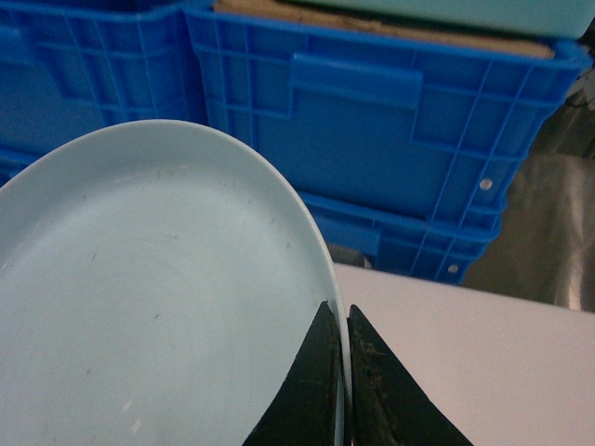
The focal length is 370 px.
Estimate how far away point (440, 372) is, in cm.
30.3
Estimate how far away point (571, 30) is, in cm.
29.6
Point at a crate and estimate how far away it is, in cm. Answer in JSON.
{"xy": [414, 129], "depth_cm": 31.1}
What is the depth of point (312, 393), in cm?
6.8
